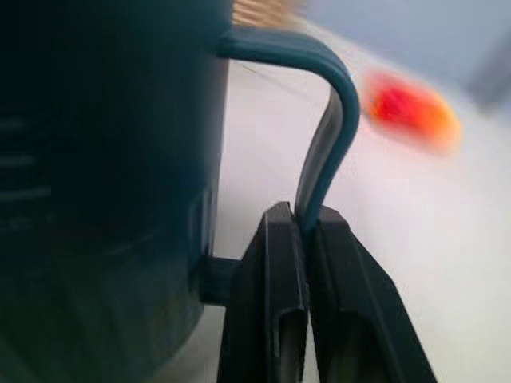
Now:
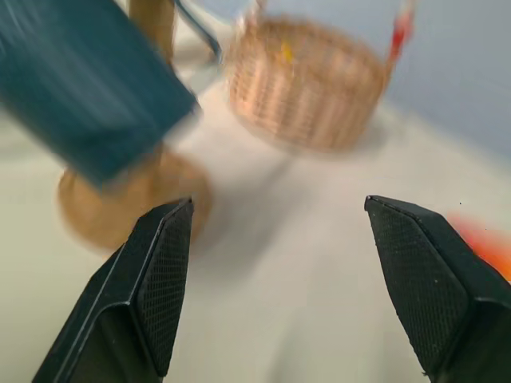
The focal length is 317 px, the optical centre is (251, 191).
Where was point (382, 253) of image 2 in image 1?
on the gripper
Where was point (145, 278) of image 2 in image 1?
on the gripper
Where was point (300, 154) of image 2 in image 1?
hidden
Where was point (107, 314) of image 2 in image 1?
on the gripper
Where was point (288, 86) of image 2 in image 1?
out of view
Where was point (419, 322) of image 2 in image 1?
on the gripper
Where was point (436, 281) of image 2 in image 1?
on the gripper
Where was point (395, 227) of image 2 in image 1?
on the gripper
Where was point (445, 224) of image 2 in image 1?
on the gripper
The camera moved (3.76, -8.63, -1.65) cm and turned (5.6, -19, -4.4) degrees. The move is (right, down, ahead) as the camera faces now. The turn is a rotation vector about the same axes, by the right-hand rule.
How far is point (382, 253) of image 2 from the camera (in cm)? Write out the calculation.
Same point in image 1: it moves with the camera, so can't triangulate
Estimated depth ≈ 9.3 cm
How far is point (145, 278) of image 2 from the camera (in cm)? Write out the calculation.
Same point in image 1: it moves with the camera, so can't triangulate
Estimated depth ≈ 6.2 cm
